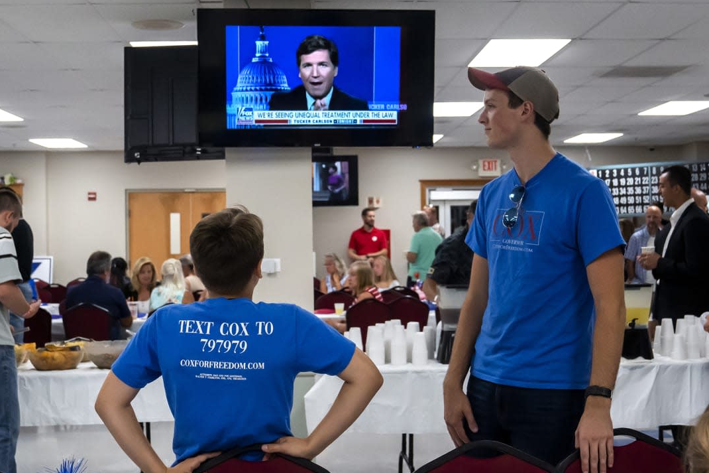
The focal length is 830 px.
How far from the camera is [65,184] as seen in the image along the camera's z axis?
44.1 ft

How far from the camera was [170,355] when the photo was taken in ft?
5.82

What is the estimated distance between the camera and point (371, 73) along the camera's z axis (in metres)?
4.93

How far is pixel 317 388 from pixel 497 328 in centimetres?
186

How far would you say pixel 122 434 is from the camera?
1775mm

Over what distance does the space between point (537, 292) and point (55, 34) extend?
4.97m

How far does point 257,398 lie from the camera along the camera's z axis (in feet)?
5.84

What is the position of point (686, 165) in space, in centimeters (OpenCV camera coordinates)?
(487, -104, 1223)

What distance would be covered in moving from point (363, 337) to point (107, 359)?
6.39 ft

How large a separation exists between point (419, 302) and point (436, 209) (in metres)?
7.42

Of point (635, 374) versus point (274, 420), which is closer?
point (274, 420)

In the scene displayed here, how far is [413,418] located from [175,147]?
2.60 m

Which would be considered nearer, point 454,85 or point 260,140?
point 260,140

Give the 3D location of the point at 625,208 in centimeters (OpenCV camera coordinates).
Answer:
(395, -41, 1217)

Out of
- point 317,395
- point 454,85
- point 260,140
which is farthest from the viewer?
point 454,85

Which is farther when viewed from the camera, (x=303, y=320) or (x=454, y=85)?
(x=454, y=85)

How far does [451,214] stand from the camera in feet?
44.8

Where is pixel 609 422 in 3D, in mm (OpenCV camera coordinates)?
(577, 422, 1892)

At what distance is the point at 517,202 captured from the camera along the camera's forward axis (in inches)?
84.3

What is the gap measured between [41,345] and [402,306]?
2724 mm

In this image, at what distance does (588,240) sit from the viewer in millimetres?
1985

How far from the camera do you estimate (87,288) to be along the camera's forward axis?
6117mm

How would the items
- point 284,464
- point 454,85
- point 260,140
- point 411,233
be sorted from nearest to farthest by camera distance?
point 284,464, point 260,140, point 454,85, point 411,233
